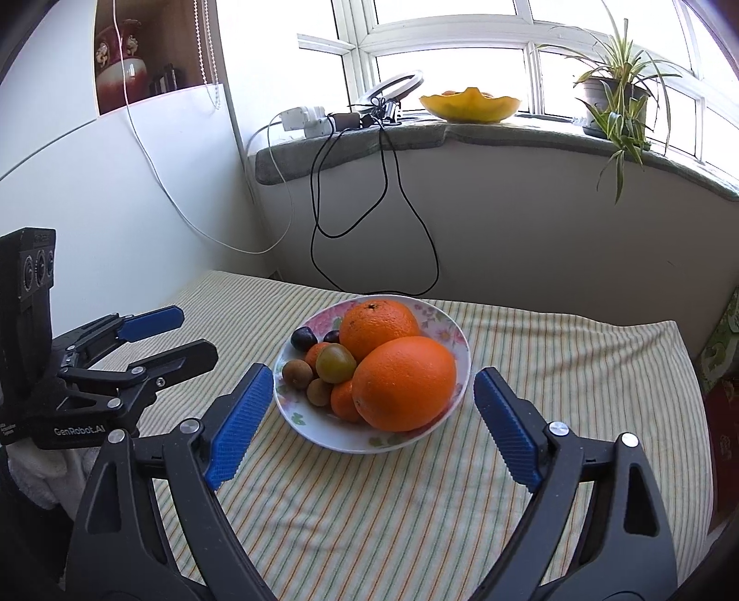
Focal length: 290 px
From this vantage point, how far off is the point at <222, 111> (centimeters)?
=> About 47.8 cm
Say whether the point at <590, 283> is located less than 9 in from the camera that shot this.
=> No
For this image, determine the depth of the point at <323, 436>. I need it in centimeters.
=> About 19.4 cm
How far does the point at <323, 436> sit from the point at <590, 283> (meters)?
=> About 0.508 m
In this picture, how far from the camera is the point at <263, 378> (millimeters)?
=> About 102 mm
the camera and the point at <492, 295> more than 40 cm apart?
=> Yes
